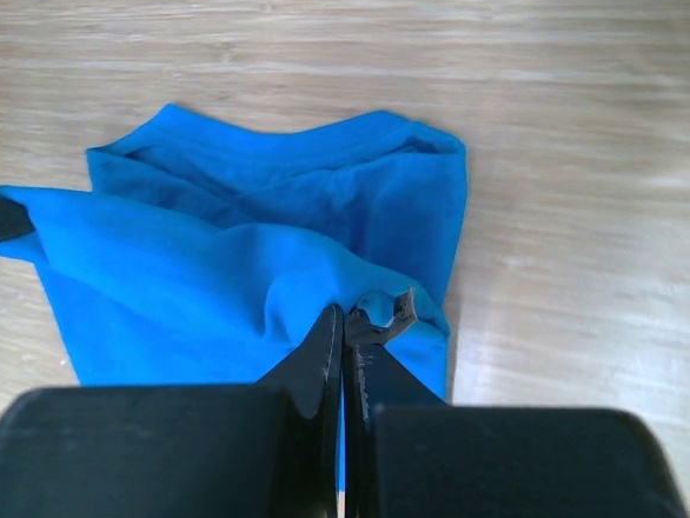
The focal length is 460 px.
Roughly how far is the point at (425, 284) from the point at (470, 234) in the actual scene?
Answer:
Straight line: 3.4 centimetres.
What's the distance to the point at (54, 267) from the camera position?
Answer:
I'd say 23.0 centimetres.
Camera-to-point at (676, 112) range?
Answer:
That's 20.0 centimetres.
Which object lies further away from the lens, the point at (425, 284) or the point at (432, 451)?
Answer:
The point at (425, 284), I'd say.
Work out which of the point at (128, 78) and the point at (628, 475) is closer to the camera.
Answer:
The point at (628, 475) is the nearer one.
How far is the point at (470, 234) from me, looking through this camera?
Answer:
23.5 centimetres from the camera.
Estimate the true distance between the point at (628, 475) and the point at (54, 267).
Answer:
The distance is about 25.9 centimetres.
